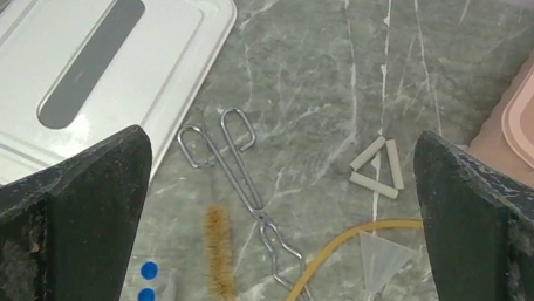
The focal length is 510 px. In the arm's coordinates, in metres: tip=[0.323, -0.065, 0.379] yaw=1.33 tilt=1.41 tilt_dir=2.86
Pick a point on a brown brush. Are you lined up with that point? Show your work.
Brown brush: pixel (214, 218)
Spot straight below the gripper: (186, 290)
Error right in the picture ≈ 0.019 m
Error up in the picture ≈ 0.065 m
Picture right, in the arm's axes = (cos(yaw), sin(yaw)) = (cos(1.33), sin(1.33)) = (0.238, 0.971)
Picture up, in the arm's axes = (-sin(yaw), cos(yaw)) = (-0.971, 0.238)
Move = error right × picture right + error up × picture up = 0.019 × (0.238, 0.971) + 0.065 × (-0.971, 0.238) = (-0.059, 0.034) m
Target = tip + move = (0.323, -0.065) + (-0.059, 0.034) = (0.264, -0.031) m
Distance to move = √((-0.059)² + 0.034²) = 0.068 m
Lined up (within 0.02 m)? 0.068 ≥ 0.02, so no
